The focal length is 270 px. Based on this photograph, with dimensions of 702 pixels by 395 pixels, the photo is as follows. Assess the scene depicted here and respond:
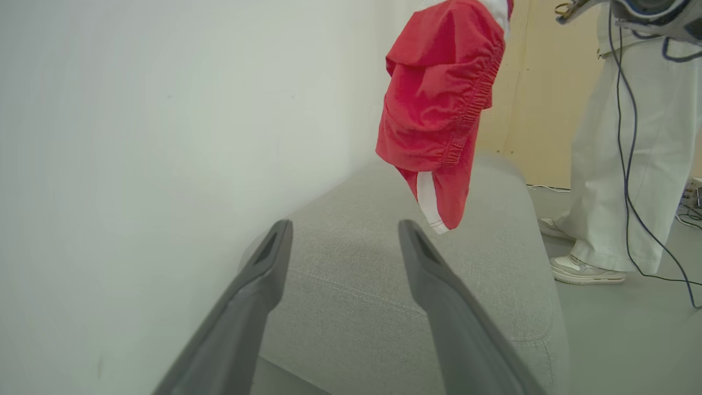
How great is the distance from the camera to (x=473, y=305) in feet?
0.233

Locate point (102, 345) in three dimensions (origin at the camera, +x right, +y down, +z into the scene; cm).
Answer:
(-40.1, 24.9, 40.8)

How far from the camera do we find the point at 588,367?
0.578 metres

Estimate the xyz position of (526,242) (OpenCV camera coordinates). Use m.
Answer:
(0.309, 0.089, 0.459)

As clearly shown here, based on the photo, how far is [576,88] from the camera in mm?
1371

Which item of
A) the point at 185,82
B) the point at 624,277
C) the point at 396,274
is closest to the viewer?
the point at 396,274

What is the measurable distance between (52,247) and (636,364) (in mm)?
1144

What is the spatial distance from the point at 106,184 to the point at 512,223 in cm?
69.0

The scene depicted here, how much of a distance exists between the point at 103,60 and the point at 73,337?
40.4cm

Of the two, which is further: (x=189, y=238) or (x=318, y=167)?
(x=318, y=167)

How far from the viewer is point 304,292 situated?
0.413m

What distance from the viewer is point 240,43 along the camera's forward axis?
0.521 metres

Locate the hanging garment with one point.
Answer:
(439,103)

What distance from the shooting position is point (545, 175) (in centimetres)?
154.5

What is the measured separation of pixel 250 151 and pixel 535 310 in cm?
59.1

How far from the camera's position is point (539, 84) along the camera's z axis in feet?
4.731

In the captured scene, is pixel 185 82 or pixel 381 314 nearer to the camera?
pixel 381 314

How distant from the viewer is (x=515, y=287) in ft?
1.171

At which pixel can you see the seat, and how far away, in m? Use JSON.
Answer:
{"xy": [493, 235], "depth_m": 0.462}
